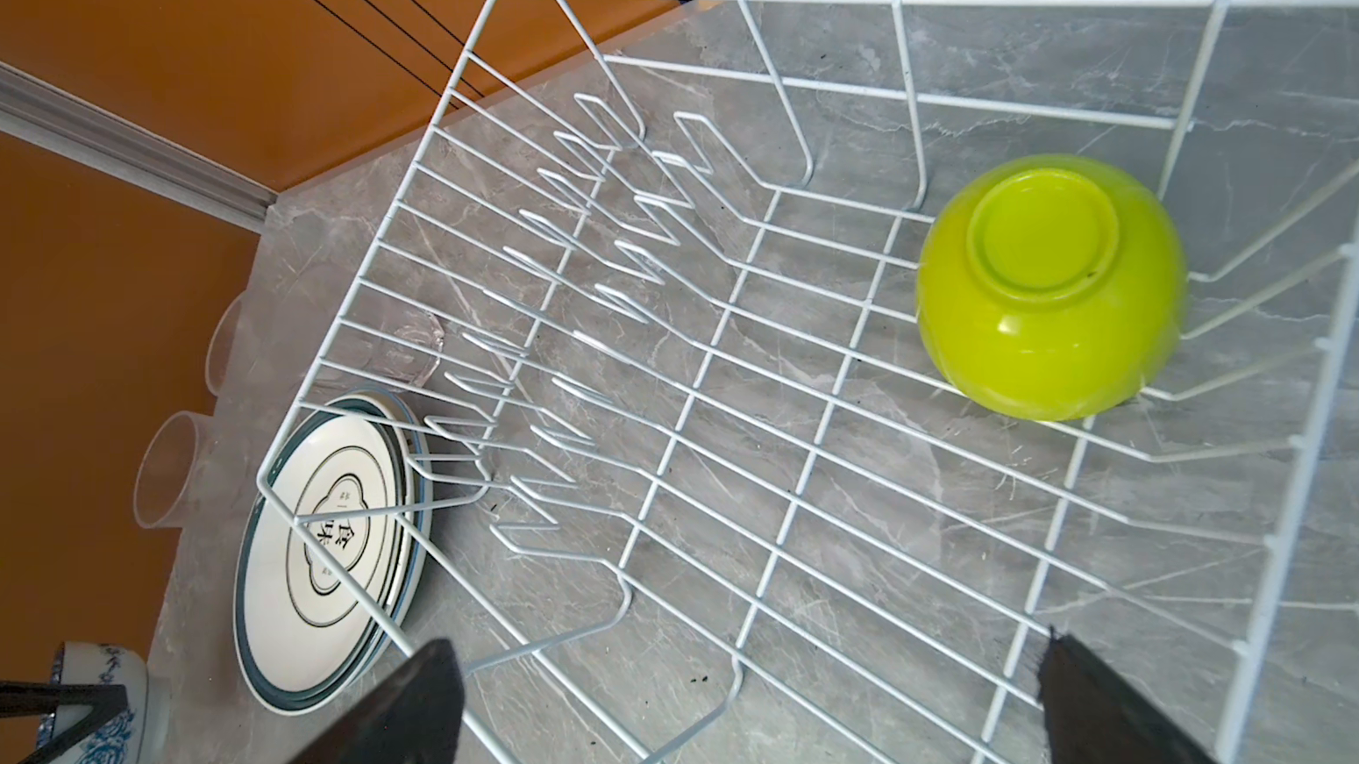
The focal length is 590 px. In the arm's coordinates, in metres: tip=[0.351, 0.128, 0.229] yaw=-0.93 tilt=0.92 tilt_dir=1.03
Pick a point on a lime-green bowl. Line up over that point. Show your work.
Lime-green bowl: at (1052, 254)
Spot straight below the gripper: (949, 600)
Gap right in the picture ≈ 0.064 m
Gap up in the picture ≈ 0.116 m
Picture right, in the arm's axes = (cos(yaw), sin(yaw)) = (cos(-0.93), sin(-0.93)) = (0.598, -0.802)
Picture up, in the arm's axes = (-sin(yaw), cos(yaw)) = (0.802, 0.598)
Move = gap right * picture right + gap up * picture up = 0.064 * (0.598, -0.802) + 0.116 * (0.802, 0.598) = (0.131, 0.018) m
Goal = tip + move = (0.351, 0.128) + (0.131, 0.018) = (0.482, 0.146) m
Length of the move = sqrt(0.131^2 + 0.018^2) = 0.132 m
Lined up before the move (within 0.02 m)? 0.132 >= 0.02, so no
